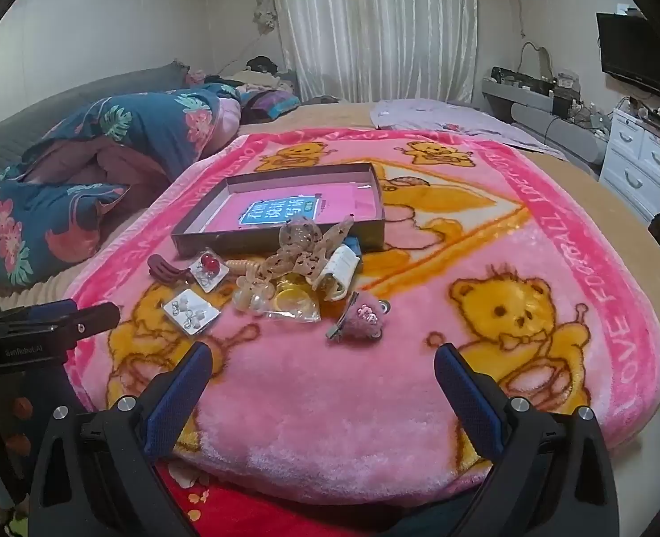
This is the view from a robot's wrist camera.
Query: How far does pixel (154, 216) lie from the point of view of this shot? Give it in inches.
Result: About 20.0 inches.
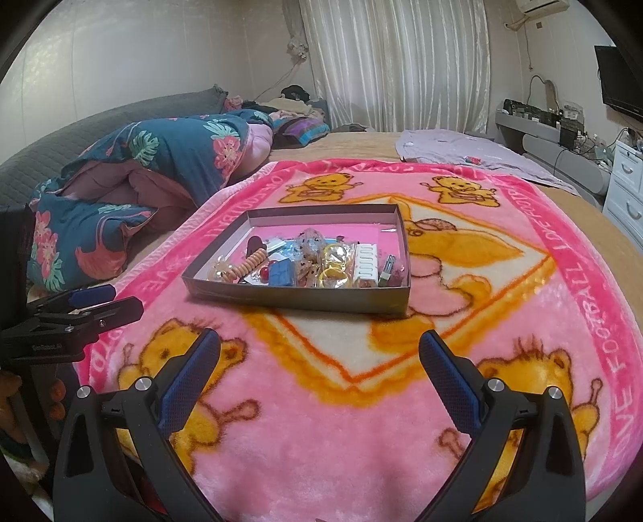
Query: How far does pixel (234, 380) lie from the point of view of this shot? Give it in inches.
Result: About 8.3 inches.
